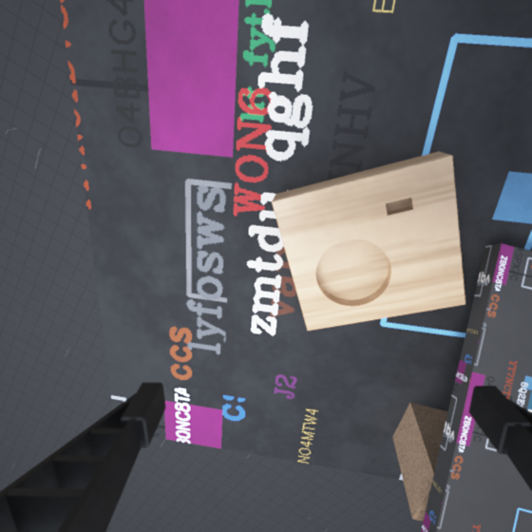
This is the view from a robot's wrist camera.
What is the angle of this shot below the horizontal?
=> roughly 66 degrees
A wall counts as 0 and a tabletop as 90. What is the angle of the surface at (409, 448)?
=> roughly 0 degrees
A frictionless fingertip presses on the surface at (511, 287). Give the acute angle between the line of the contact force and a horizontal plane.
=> roughly 64 degrees
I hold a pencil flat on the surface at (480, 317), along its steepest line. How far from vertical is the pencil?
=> roughly 2 degrees
